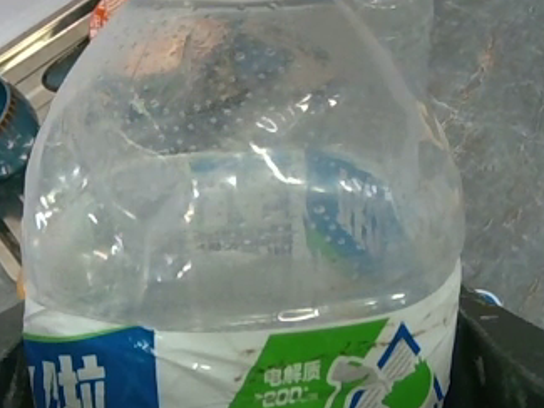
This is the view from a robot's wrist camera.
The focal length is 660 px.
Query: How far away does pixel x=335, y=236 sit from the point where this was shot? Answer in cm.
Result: 8 cm
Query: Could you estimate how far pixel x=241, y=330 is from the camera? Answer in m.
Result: 0.08 m
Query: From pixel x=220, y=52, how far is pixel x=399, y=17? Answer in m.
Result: 0.37 m
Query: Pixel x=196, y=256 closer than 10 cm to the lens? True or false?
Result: True
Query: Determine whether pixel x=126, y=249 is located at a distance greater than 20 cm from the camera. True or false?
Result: False
